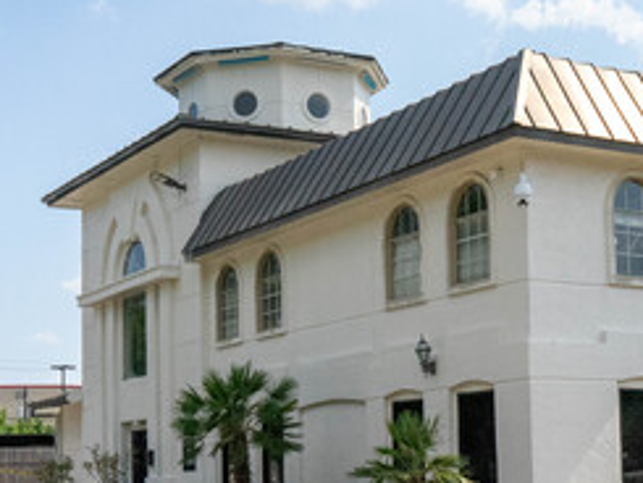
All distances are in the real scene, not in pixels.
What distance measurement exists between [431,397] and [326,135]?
876 cm

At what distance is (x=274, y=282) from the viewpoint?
73.1 ft

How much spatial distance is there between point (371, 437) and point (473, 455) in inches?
90.5

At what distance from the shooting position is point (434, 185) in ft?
58.4

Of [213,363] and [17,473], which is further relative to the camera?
[17,473]

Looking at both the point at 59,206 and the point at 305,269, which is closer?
the point at 305,269

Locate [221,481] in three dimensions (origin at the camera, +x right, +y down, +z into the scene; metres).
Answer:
(-1.80, 4.32, 22.65)

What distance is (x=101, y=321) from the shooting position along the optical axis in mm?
28239

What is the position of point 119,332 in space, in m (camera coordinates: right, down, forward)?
(-4.33, 1.95, 27.23)

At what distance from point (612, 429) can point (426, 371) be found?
2705 mm

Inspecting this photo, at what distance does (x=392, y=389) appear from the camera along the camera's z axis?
1825cm

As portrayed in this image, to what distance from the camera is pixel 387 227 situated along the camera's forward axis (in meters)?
18.9

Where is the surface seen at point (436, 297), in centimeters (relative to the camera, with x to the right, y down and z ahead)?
(161, 79, 1764)

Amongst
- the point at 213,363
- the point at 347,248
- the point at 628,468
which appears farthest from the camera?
the point at 213,363

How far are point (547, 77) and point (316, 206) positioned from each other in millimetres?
4173

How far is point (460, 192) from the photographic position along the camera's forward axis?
57.4 feet

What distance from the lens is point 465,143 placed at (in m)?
16.1

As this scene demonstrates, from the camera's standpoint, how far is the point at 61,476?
95.5 feet

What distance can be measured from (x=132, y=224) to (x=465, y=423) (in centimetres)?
1131

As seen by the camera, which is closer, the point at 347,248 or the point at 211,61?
the point at 347,248

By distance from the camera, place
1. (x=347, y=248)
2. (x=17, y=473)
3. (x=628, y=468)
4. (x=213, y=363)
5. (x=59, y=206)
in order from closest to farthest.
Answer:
(x=628, y=468), (x=347, y=248), (x=213, y=363), (x=59, y=206), (x=17, y=473)

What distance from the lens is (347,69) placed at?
2673 centimetres

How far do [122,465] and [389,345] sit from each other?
10.1 metres
